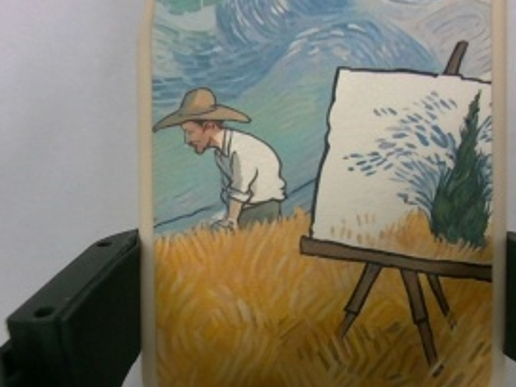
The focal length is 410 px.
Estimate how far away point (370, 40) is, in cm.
8.1
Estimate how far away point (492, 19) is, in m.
0.080
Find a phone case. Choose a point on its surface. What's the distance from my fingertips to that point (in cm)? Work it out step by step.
Where the fingertips would meet: pixel (319, 249), depth ≈ 11.4 cm
Phone case: pixel (321, 97), depth ≈ 8.1 cm
Forward = object depth − fingertip depth = 8.1 − 11.4 = -3.3 cm
Right of the fingertips ≈ -0.2 cm
Down from the fingertips ≈ -3.2 cm
Distance = √(forward² + right² + down²) = √((-3.3)² + (-0.2)² + (-3.2)²) = 4.6 cm
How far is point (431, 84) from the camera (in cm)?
8.1
